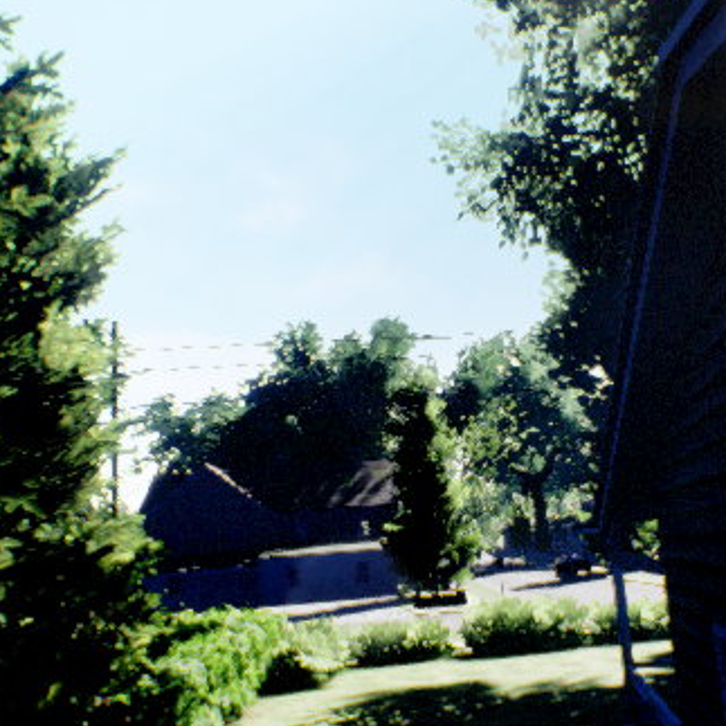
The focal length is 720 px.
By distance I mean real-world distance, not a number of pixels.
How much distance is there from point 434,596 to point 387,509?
21042 millimetres

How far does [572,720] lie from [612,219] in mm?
13085

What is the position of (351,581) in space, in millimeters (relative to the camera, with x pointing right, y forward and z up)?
(-642, 52711, -16365)

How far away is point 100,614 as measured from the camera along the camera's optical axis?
11.3 m

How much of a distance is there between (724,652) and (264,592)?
5068cm

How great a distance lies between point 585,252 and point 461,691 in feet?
42.1

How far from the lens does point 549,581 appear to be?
52.0 metres

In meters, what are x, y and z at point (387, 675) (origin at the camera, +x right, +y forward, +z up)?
(0.73, 19.33, -8.71)

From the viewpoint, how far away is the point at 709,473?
5.36 metres

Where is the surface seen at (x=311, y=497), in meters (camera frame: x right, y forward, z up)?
(-4.04, 60.34, -11.52)

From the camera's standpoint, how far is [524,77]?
76.9 feet

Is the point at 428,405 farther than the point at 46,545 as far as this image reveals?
Yes

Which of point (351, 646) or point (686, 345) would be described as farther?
point (351, 646)

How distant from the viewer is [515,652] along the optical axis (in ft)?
68.8

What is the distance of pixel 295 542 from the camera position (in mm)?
57853

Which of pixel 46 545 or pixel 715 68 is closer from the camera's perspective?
pixel 715 68

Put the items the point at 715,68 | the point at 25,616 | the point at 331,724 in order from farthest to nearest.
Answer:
the point at 331,724
the point at 25,616
the point at 715,68

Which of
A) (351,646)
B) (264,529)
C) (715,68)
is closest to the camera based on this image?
(715,68)

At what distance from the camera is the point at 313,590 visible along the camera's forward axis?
52676 millimetres

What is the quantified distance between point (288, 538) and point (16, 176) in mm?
49128

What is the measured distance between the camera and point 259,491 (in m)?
61.8

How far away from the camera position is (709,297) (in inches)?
199

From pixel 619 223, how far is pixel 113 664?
54.4 ft
